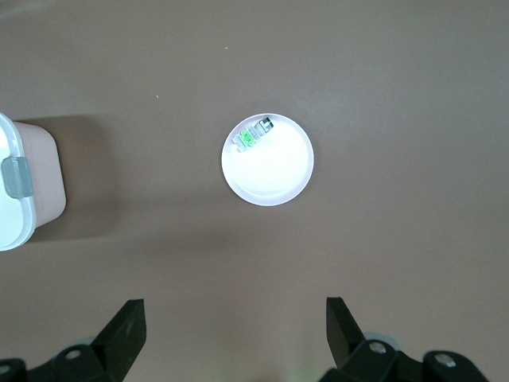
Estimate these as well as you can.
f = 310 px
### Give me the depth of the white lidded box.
50.1 centimeters

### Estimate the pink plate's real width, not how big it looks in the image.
18.6 centimeters

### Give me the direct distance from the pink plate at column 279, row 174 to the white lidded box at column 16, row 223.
47.1 centimeters

